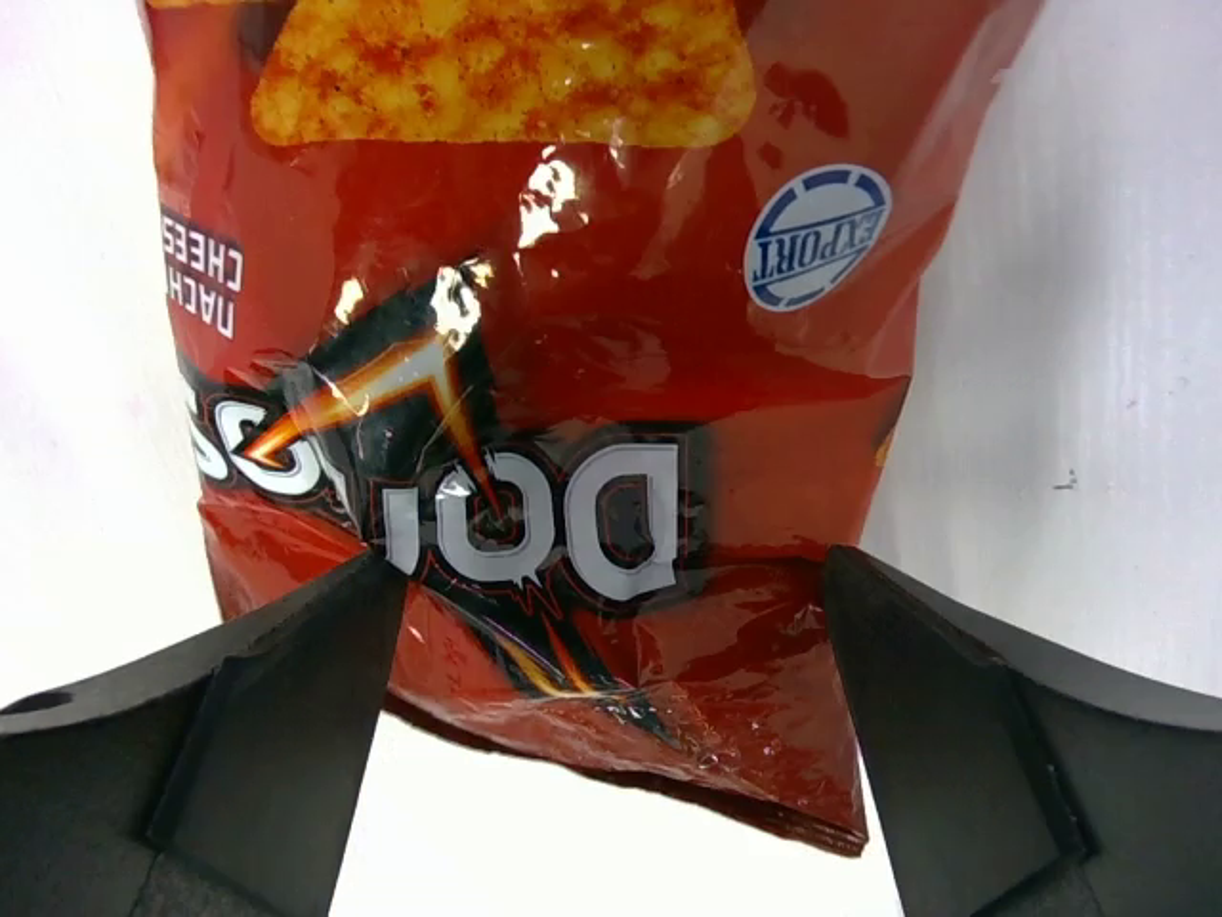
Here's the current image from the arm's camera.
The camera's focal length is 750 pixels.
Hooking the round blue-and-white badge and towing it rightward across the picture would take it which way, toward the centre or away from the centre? away from the centre
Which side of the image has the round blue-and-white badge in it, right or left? right
